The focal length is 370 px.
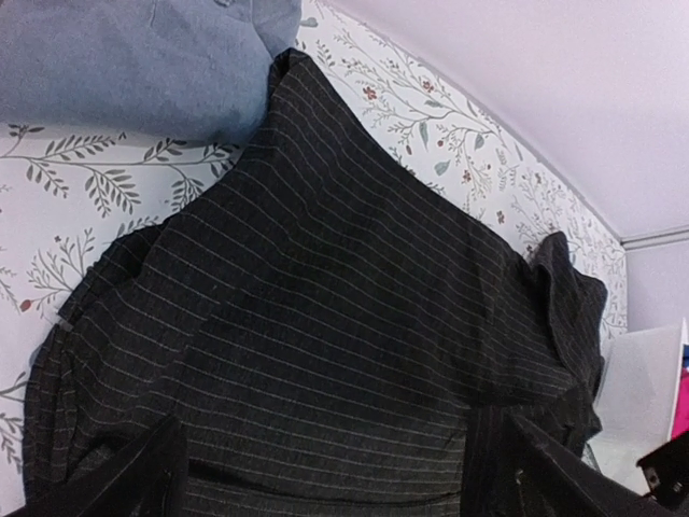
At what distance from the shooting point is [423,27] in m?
0.352

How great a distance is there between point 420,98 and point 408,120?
4.0 centimetres

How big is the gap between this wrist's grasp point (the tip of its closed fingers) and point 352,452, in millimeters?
189

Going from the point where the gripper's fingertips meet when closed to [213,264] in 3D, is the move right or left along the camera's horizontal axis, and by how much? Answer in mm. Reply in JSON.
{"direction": "left", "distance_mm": 71}

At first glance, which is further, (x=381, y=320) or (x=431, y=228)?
(x=431, y=228)

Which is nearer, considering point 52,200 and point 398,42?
point 52,200

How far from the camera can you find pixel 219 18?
212 millimetres

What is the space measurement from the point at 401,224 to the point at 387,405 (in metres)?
0.151

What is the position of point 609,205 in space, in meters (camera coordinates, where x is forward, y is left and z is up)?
(0.627, -0.565, 0.102)

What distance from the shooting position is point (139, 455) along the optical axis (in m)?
0.069

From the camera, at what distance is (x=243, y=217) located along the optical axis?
7.90 inches

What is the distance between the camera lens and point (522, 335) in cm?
38.5

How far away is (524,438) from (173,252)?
0.581ft

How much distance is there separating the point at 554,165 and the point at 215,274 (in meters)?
0.590

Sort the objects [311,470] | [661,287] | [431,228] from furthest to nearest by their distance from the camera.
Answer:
[661,287] > [431,228] > [311,470]

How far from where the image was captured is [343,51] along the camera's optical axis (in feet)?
1.034

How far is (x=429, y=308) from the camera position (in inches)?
12.45

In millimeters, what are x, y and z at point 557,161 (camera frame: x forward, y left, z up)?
(540, -368, 158)

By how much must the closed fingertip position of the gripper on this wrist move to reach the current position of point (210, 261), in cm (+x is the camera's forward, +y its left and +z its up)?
(9.9, 7.2, 4.8)

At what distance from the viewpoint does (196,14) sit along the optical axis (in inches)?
7.99

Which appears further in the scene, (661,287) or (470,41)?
(661,287)

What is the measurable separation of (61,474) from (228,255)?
172 mm

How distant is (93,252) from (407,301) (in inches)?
9.42

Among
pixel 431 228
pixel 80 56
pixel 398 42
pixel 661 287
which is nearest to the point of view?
pixel 80 56

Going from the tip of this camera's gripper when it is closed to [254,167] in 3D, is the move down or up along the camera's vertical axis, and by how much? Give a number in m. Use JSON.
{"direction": "up", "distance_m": 0.100}

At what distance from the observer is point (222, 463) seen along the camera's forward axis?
20.4 centimetres

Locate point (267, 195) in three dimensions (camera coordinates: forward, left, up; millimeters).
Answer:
(208, 43, 34)
